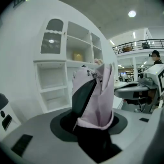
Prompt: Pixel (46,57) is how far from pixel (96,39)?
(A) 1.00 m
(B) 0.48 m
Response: A

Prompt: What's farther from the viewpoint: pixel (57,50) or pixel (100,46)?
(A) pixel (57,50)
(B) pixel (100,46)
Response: B

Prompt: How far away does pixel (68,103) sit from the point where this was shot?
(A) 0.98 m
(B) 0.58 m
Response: B

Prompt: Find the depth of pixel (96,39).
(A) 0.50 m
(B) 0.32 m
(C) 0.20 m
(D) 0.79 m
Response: D

